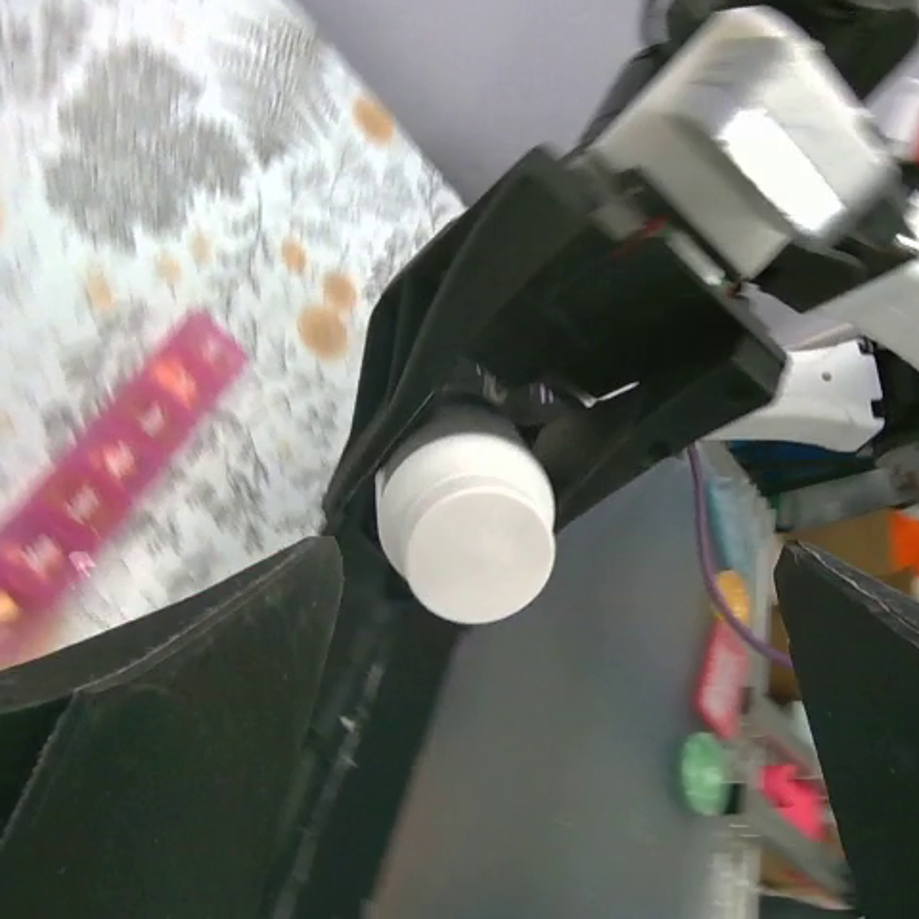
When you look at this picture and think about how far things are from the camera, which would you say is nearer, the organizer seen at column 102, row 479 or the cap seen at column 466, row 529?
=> the cap
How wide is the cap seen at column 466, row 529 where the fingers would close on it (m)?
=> about 0.049 m
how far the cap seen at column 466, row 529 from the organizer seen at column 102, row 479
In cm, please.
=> about 25.9 cm
